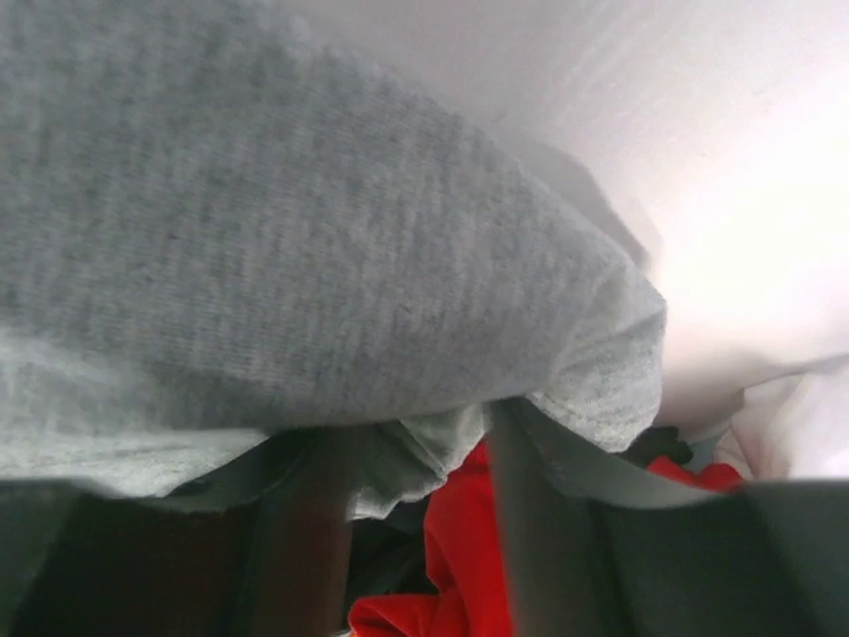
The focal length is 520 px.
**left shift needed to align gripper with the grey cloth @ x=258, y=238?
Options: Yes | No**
Yes

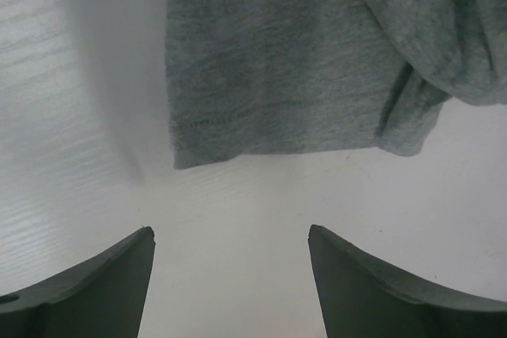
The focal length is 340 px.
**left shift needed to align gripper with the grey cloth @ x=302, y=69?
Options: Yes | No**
No

